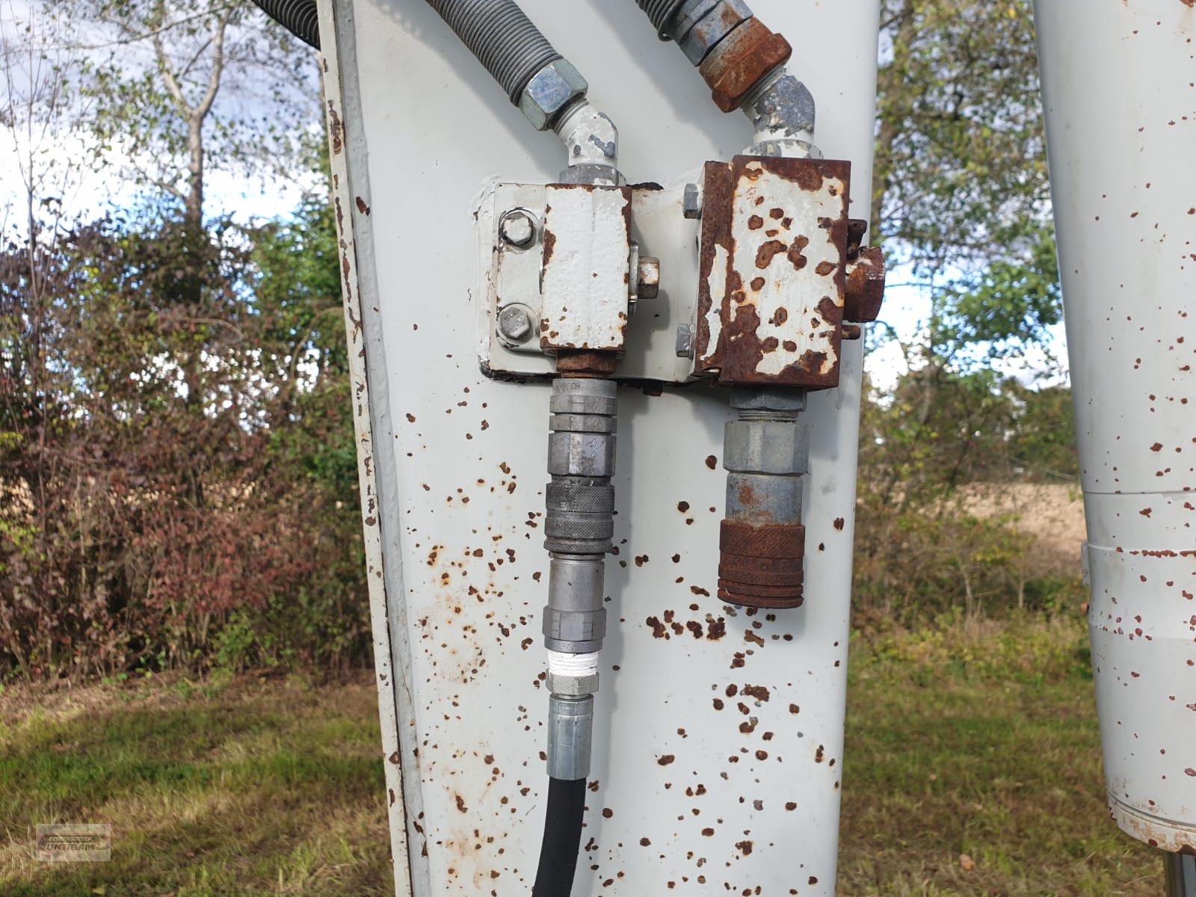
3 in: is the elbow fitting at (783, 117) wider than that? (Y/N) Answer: N.
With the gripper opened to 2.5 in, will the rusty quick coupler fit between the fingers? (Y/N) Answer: Y.
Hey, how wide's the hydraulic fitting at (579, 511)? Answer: For the hydraulic fitting at (579, 511), the width is 1.3 in.
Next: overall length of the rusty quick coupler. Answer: From one end to the other, the rusty quick coupler is roughly 4.3 in.
